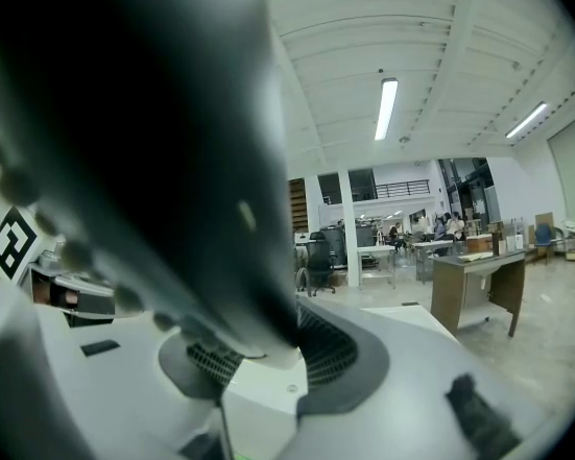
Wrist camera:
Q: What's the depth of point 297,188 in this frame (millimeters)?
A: around 4565 mm
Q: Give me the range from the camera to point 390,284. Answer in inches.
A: around 119.5 in
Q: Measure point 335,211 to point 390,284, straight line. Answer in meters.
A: around 3.371 m
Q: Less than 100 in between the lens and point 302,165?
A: nope
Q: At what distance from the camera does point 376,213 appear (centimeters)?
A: around 573.6 cm
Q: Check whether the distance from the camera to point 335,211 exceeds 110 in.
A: yep
